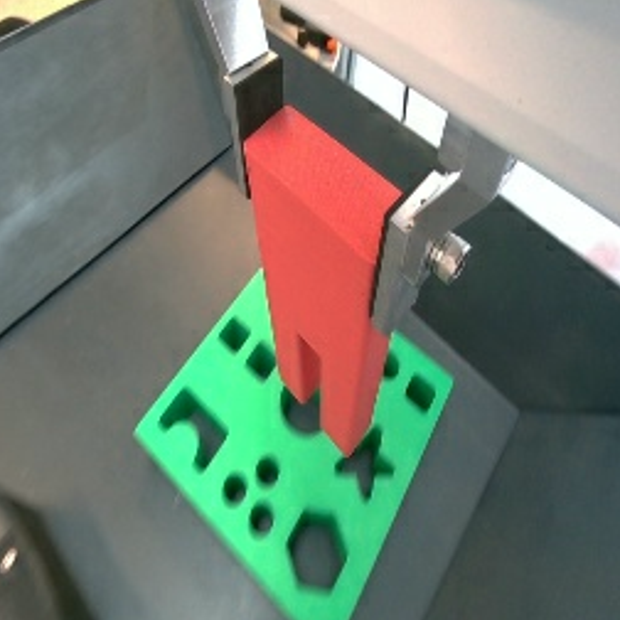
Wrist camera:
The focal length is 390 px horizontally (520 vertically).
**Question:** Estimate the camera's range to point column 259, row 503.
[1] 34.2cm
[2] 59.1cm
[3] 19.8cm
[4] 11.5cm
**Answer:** 1

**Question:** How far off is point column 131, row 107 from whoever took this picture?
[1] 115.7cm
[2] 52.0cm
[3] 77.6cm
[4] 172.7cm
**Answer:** 2

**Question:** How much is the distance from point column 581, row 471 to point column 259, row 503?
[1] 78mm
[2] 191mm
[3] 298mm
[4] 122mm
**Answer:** 3

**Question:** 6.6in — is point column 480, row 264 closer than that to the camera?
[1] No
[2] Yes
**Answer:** 1

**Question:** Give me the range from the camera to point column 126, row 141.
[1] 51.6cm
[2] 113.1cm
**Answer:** 1

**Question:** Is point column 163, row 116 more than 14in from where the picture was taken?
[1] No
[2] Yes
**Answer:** 2

